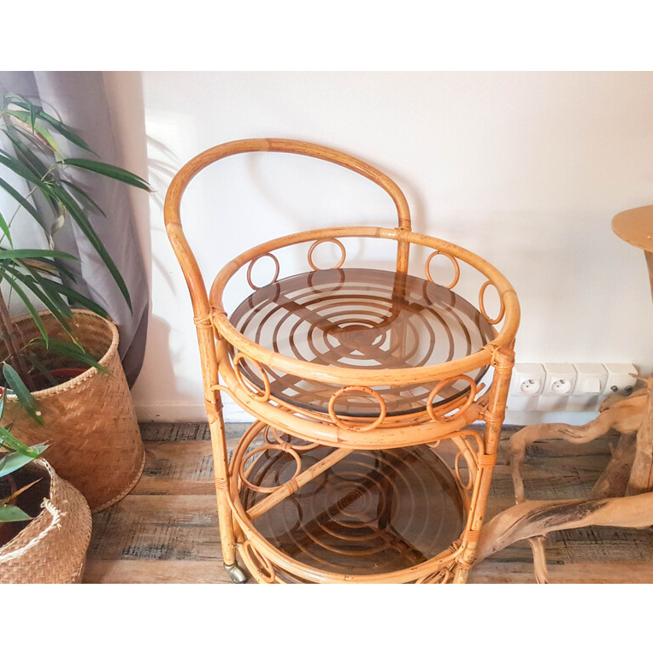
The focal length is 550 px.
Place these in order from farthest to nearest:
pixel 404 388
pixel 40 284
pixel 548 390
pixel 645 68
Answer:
1. pixel 548 390
2. pixel 40 284
3. pixel 404 388
4. pixel 645 68

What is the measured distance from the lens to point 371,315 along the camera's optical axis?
3.36ft

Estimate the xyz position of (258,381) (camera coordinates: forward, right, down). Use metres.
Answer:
(0.88, -0.11, 0.09)

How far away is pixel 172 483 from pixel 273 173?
800 mm

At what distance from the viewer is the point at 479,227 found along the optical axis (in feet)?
4.16

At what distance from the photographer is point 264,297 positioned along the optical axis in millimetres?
1067

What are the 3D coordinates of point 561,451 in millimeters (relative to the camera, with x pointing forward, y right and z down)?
(1496, 639, 341)

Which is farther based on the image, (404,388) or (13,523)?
(13,523)

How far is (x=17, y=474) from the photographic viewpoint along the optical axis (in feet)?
3.77

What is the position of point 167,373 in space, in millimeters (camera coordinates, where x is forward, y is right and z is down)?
(1478, -429, 125)

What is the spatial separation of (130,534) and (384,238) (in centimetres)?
89

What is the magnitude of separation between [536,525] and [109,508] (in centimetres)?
97

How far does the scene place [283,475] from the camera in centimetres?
122

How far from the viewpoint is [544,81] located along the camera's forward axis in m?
1.10

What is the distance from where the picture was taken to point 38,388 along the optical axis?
1.24 meters

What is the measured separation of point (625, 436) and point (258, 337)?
0.94m

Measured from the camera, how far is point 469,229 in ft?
4.17

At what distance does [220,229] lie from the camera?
4.16 ft

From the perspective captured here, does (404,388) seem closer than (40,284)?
Yes

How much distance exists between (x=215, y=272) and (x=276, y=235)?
179mm

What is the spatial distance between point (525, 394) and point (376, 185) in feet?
2.33

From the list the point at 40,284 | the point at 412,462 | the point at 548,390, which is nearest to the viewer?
the point at 40,284

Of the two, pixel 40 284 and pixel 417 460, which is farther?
pixel 417 460
